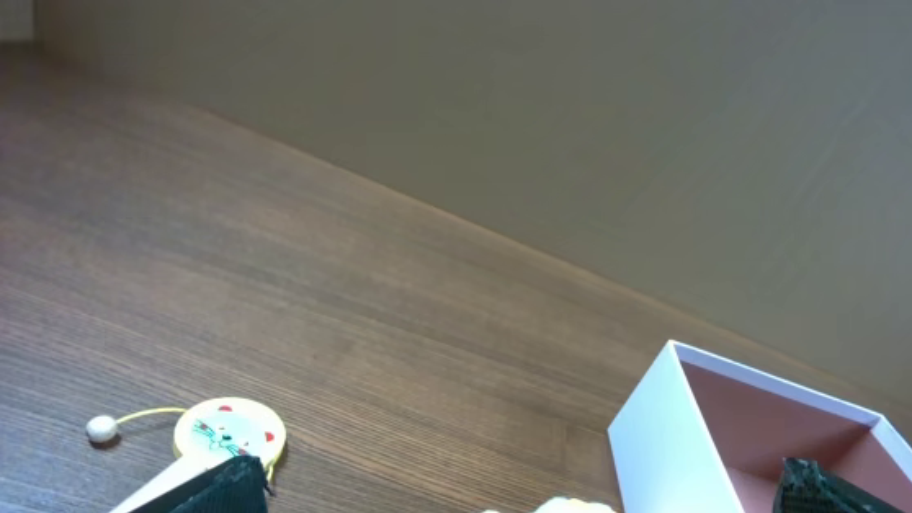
* **fingertip distance (the box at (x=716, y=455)) (centimeters):** 20.9
